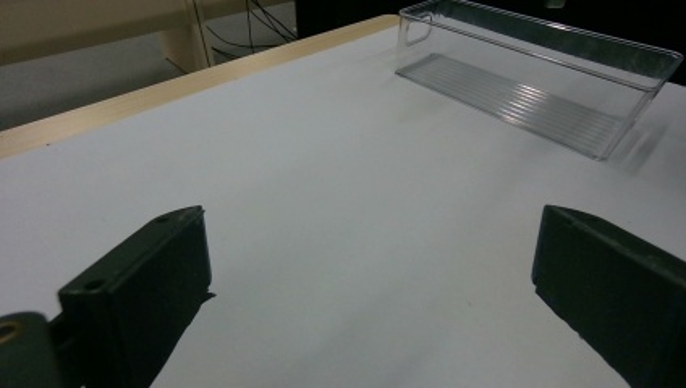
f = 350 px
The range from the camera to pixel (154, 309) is 7 centimetres.
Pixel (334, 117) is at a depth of 37 centimetres.
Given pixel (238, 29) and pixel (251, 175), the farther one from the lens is pixel (238, 29).
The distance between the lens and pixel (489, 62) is 38 centimetres.
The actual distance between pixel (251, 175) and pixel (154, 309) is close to 24 centimetres.
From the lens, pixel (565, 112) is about 37 centimetres away.
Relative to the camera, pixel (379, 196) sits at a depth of 28 centimetres.
